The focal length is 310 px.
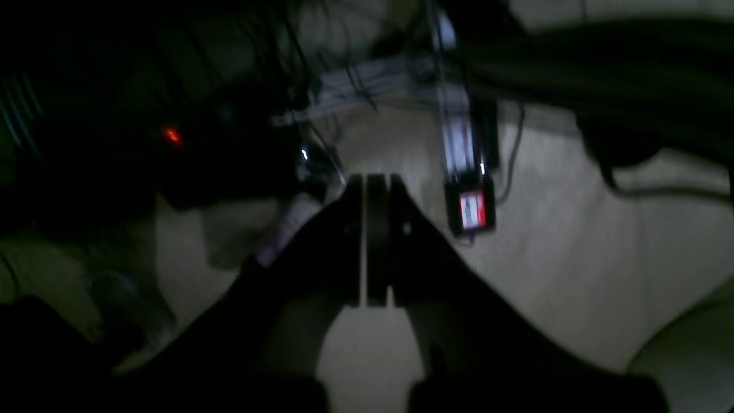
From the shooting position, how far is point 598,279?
0.925 feet

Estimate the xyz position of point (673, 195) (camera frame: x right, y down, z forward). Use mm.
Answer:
(249, -12, 255)

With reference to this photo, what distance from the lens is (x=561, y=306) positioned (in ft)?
0.95

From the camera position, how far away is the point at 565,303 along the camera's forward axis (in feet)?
0.95

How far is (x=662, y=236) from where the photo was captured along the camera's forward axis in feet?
0.88

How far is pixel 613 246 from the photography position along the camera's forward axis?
10.64 inches

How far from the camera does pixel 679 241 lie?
0.27m

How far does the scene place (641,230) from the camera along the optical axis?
0.27 m

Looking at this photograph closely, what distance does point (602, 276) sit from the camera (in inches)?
11.07

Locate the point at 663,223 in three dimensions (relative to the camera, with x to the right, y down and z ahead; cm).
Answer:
(25.0, 1.2, 26.4)

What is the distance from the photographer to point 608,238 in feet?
0.88
